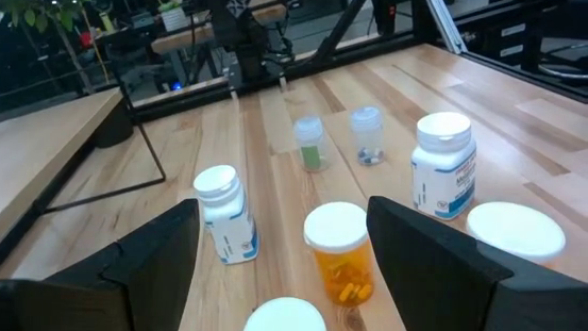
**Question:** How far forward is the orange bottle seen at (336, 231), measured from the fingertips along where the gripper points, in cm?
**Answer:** I'd say 10.1 centimeters.

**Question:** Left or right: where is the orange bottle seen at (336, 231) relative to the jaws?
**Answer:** Right, as far as I can tell.

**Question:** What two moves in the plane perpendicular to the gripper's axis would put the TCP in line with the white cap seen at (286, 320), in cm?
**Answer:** Go 0.9 centimeters to the right and 9.0 centimeters down.

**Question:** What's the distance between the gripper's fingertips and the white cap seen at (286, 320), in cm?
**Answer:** It's 10.1 centimeters.

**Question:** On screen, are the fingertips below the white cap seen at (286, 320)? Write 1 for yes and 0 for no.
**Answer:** 0.

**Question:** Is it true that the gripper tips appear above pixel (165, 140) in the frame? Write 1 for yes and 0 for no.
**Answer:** 0.

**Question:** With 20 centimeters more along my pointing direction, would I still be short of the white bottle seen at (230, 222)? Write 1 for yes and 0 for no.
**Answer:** 0

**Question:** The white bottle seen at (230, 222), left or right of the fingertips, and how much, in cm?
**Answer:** Probably 2.9 centimeters to the left.

